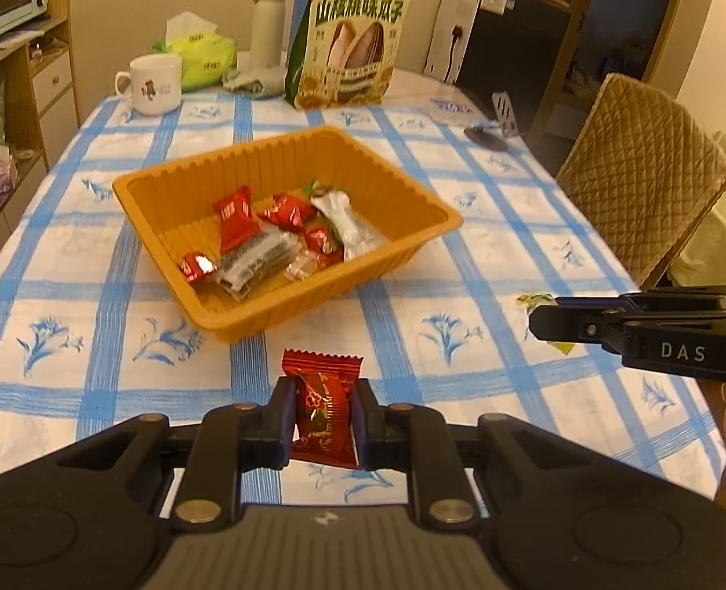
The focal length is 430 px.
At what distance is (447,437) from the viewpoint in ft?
0.281

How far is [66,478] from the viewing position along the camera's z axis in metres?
0.058

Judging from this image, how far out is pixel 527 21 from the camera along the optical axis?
957mm

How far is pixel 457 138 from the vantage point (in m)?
0.708

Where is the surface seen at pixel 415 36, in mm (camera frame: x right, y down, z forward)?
(190, -850, 1243)

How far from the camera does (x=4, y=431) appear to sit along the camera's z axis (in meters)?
0.226

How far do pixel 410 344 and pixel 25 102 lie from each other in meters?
1.224

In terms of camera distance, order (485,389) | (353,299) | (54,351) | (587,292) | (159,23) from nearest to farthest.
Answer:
(54,351), (485,389), (353,299), (587,292), (159,23)

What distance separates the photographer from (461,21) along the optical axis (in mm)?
1019

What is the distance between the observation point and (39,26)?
2.670 ft

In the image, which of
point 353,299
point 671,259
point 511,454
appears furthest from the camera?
point 671,259

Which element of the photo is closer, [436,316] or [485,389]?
[485,389]

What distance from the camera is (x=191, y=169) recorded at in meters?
0.392

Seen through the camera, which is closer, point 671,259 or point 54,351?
point 54,351

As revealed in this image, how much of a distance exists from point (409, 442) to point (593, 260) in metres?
0.554

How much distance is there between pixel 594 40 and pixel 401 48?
3366 mm

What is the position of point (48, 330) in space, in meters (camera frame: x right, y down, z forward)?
(-0.263, 0.032, 0.294)

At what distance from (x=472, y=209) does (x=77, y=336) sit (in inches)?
18.85

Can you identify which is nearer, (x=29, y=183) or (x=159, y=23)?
(x=29, y=183)

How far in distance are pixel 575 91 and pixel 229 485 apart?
367.3 centimetres

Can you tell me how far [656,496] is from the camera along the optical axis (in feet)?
0.186

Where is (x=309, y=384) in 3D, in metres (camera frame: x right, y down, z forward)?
(-0.018, 0.031, 0.146)

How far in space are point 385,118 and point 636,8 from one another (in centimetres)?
444.6
